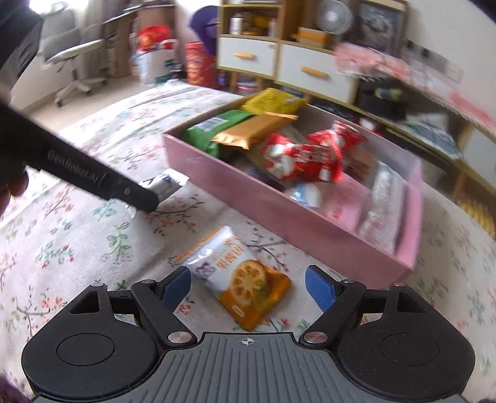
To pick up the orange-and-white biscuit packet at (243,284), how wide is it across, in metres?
0.040 metres
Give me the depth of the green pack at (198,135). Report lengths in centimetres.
21.7 centimetres
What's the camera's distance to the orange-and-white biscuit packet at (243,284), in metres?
0.149 metres
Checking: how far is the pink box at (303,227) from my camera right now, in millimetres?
167 millimetres
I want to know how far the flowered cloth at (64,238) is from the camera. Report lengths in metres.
0.167 metres
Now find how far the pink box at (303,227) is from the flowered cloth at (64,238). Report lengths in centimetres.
21.5 centimetres
